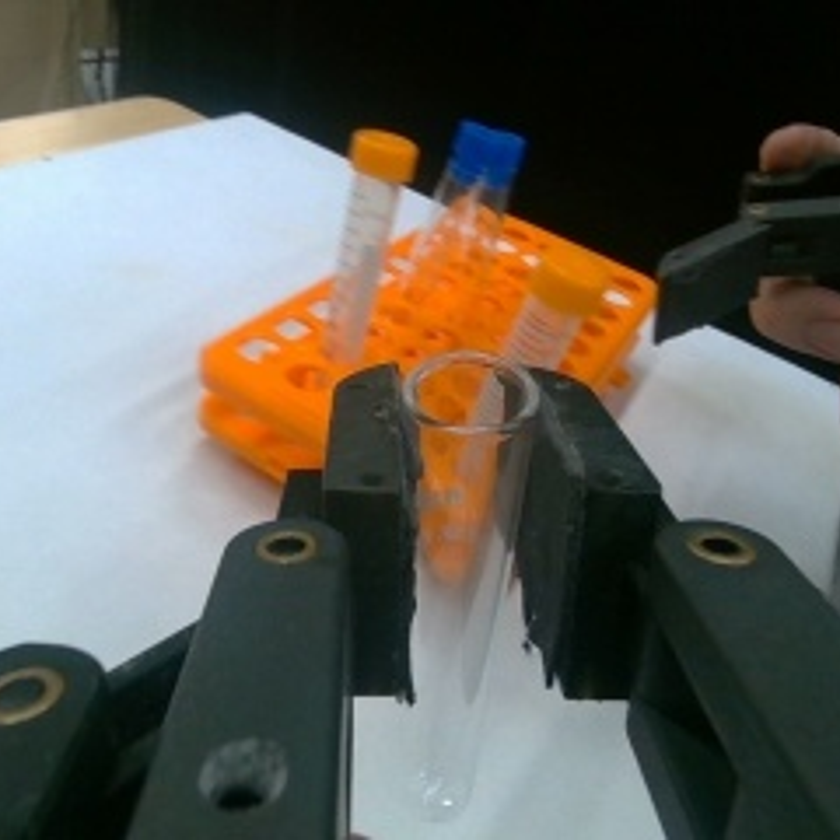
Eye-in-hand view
> Sliding the orange cap near (565,285) straight sideways in the image until it meets the test tube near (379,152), which direction would it travel: right or left?
A) left B) right
A
> Swinging the camera left or right would put the orange cap near (565,285) farther from the centre of view. Which is it?
A) left B) right
A
